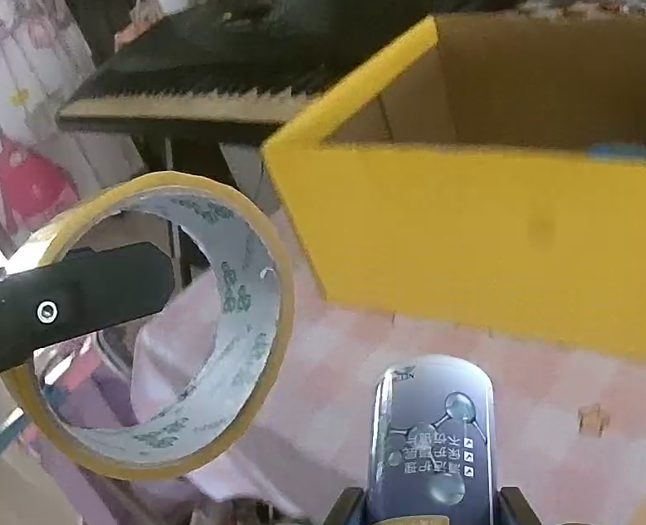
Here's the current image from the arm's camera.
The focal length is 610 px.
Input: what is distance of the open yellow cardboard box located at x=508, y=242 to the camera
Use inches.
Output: approx. 11.1 in
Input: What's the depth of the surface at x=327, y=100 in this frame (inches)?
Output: approx. 14.7 in
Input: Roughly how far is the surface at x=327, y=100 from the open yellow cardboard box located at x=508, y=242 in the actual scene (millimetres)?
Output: approx. 154 mm
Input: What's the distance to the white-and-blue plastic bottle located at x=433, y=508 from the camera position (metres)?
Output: approx. 0.117 m
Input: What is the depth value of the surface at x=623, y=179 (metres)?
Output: approx. 0.225 m
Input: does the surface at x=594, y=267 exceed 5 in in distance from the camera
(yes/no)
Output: yes
